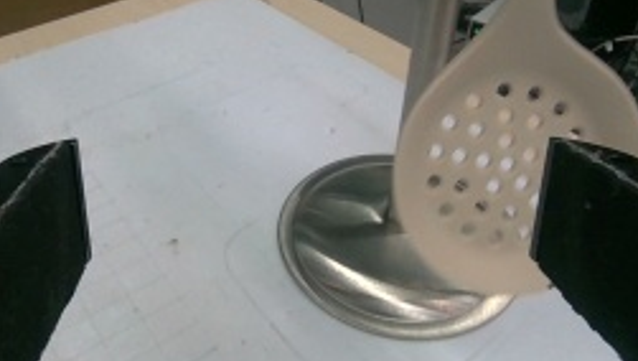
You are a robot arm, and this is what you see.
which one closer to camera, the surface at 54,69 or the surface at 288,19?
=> surface at 54,69
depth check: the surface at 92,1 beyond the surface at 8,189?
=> yes
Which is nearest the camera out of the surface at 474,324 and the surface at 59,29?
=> surface at 474,324
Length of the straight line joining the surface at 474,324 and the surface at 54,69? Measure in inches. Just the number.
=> 16.5
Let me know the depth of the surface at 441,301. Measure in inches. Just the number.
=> 12.1
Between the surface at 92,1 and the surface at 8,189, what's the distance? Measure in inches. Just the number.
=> 81.9
